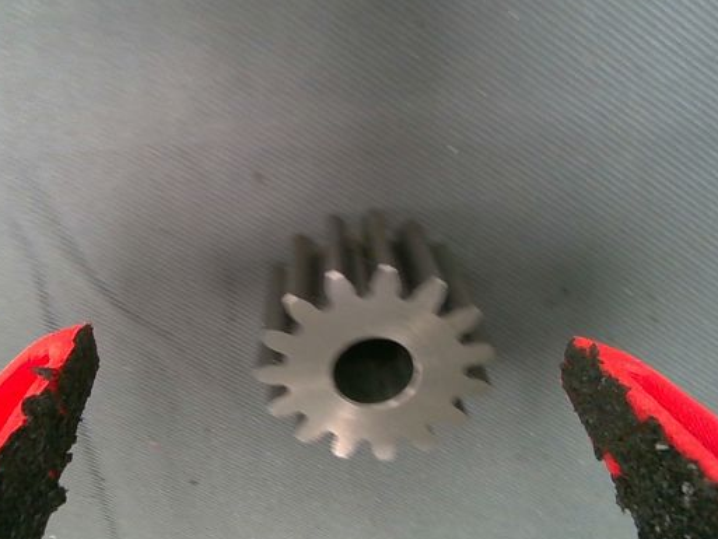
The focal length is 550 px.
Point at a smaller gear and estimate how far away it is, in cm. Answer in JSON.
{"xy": [374, 360], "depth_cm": 10.7}
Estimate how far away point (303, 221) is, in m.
0.115
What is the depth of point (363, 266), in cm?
10.2
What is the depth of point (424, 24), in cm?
9.9
